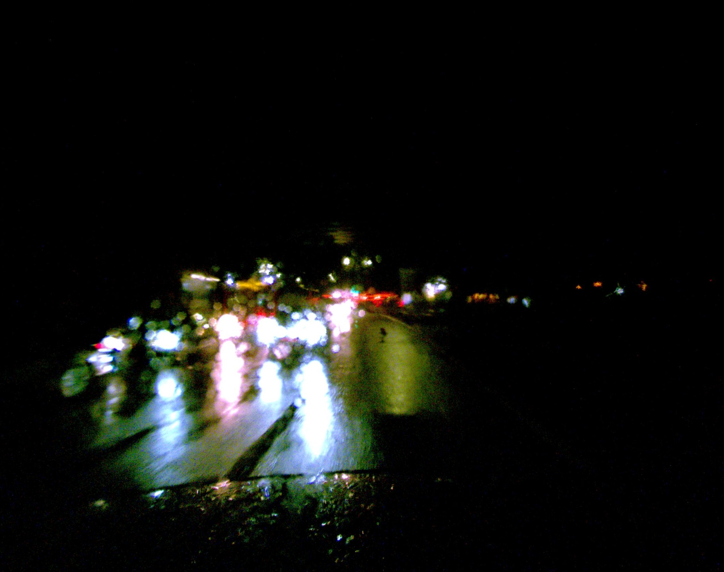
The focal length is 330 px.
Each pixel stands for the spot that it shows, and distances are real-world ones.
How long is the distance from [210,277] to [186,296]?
301 centimetres

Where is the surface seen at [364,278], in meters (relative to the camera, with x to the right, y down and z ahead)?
(0.61, -1.67, 67.70)

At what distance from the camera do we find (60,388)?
5.99 meters

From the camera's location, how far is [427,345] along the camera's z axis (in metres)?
11.8

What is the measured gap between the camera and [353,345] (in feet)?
42.2

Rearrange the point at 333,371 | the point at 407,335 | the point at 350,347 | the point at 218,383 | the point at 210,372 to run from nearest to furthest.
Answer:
the point at 218,383, the point at 333,371, the point at 210,372, the point at 350,347, the point at 407,335

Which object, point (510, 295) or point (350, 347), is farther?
point (510, 295)

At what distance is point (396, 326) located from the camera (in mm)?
22278

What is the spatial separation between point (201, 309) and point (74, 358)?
15569 millimetres

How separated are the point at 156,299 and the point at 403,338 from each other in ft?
41.6

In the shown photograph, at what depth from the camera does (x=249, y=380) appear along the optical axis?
25.5ft

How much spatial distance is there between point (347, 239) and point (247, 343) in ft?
23.6

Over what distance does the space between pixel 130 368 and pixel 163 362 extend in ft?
2.34

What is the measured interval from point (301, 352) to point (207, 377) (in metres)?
2.97

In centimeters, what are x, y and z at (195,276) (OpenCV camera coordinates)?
(-947, -54, 1968)

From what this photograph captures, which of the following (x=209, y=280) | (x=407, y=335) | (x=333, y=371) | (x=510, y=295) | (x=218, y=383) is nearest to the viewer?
(x=218, y=383)

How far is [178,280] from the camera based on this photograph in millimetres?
19015

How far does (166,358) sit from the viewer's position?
9.39 meters

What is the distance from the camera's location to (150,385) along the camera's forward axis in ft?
25.2

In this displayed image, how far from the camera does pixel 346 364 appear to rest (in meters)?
9.03

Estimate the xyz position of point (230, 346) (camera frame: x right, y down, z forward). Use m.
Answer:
(-6.12, 2.85, 15.81)

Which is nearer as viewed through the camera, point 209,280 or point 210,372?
point 210,372

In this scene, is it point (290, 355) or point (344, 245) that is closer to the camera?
point (290, 355)
